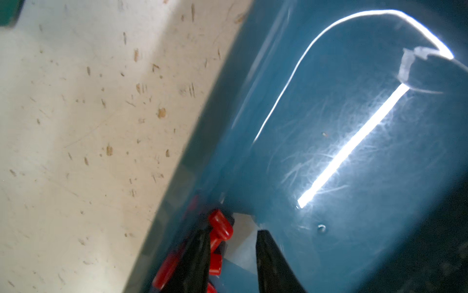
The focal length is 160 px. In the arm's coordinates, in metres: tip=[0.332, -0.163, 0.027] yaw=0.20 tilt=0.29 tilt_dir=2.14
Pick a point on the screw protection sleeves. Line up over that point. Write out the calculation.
Screw protection sleeves: pixel (220, 226)
Going straight down, the gripper lands at: (234, 227)
Gap right in the image: about -0.009 m
Gap up in the image: about 0.002 m
Image right, in the arm's axes = (cos(yaw), sin(yaw)) = (cos(0.20), sin(0.20)) = (0.980, 0.199)
Image up, in the arm's axes = (-sin(yaw), cos(yaw)) = (-0.199, 0.980)
Move = gap right * image right + gap up * image up = -0.009 * (0.980, 0.199) + 0.002 * (-0.199, 0.980) = (-0.009, 0.000) m
Goal = tip + move = (0.332, -0.163) + (-0.009, 0.000) = (0.323, -0.163) m
Length of the move = sqrt((-0.009)^2 + 0.000^2) = 0.009 m
Lined up before moving (within 0.02 m)? 0.009 < 0.02, so yes
